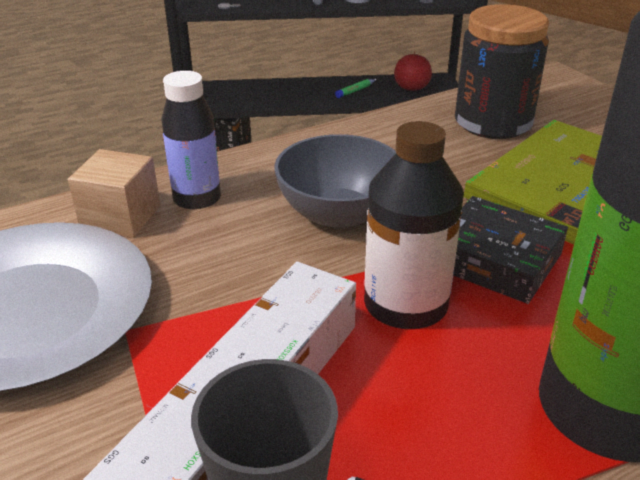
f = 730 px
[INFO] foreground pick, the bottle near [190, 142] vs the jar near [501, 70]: The bottle.
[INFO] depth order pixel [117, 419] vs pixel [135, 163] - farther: Pixel [135, 163].
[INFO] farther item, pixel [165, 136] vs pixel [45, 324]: Pixel [165, 136].
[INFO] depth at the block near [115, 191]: 56.9 cm.
